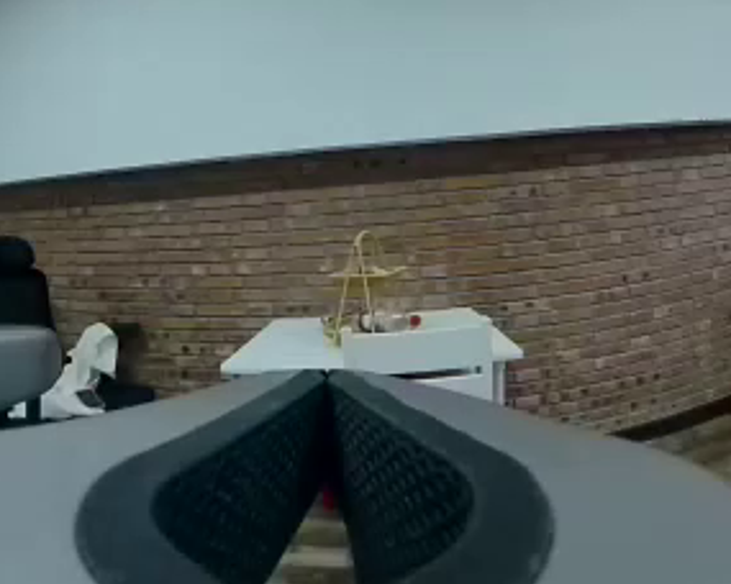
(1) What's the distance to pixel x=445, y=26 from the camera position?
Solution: 130 cm
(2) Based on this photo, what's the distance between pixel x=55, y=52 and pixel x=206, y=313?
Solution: 157 cm
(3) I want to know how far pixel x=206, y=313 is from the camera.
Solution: 165 cm
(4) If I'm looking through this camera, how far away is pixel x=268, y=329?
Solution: 146 cm
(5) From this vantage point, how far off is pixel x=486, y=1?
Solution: 127 cm
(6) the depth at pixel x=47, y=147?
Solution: 144 cm
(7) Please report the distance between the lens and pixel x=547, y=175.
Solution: 150 cm
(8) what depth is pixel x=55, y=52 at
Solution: 136 cm
